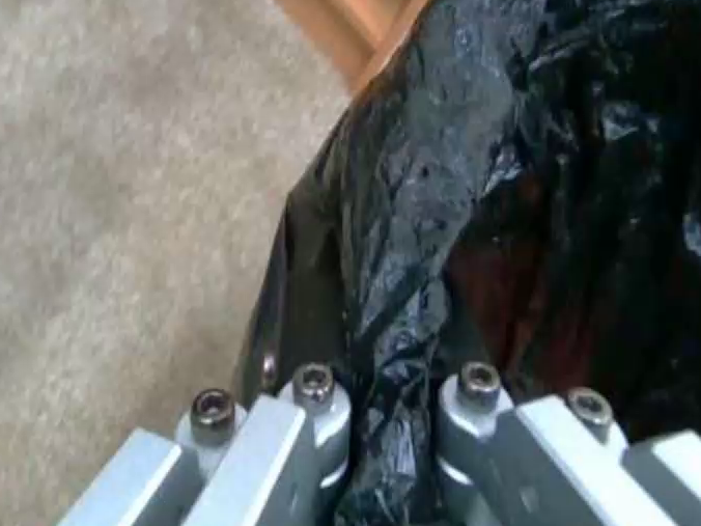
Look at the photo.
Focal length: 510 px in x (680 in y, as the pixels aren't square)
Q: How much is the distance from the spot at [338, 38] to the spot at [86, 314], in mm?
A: 369
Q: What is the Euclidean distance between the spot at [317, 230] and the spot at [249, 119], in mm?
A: 408
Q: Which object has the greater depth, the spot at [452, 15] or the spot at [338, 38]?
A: spot at [338, 38]
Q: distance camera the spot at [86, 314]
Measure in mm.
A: 356
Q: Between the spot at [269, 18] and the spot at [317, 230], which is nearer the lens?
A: spot at [317, 230]
